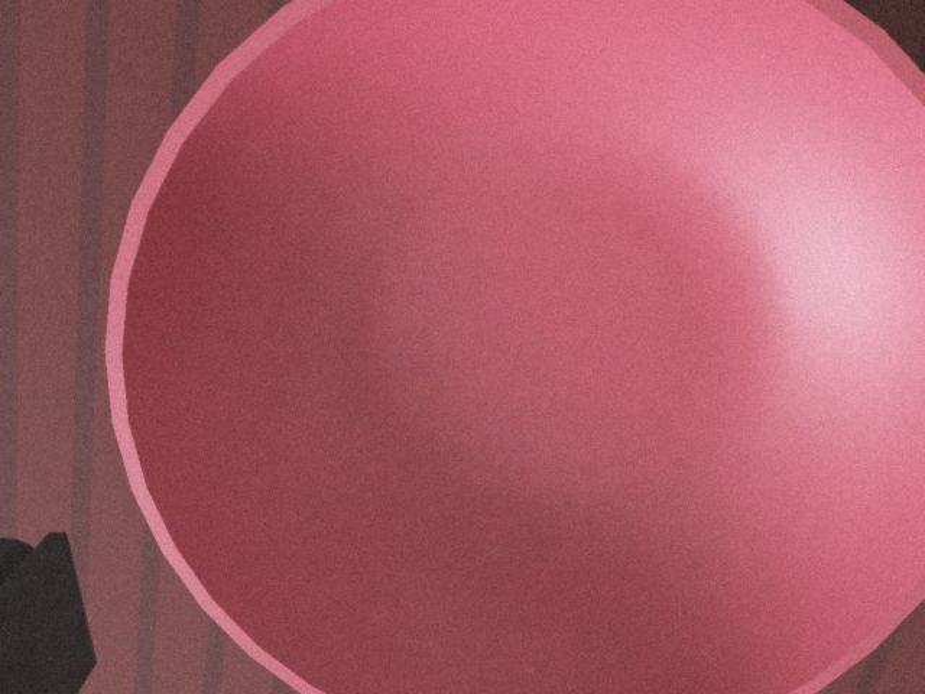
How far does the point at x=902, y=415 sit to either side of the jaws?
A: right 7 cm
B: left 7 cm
A
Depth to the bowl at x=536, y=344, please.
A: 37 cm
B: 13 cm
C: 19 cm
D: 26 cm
C
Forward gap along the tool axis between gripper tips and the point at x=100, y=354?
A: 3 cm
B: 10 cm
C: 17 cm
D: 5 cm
B
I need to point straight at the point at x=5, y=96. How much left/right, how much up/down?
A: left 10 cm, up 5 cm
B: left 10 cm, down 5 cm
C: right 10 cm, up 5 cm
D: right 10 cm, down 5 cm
A
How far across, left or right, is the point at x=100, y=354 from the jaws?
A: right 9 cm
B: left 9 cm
B
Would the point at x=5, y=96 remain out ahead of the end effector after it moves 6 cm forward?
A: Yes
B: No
A
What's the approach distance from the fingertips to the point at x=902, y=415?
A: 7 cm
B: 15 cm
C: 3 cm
A
